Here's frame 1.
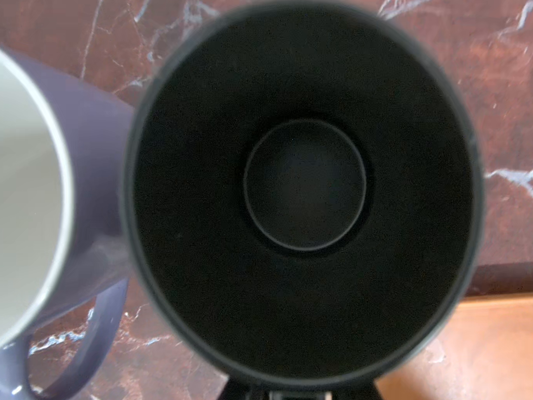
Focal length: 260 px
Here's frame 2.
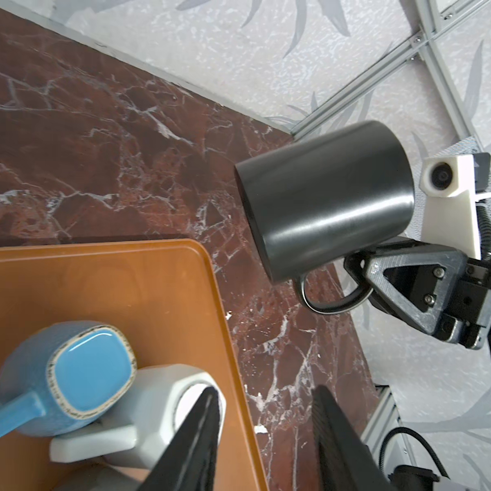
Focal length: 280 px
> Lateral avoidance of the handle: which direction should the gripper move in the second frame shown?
right
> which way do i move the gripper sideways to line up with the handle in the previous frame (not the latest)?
left
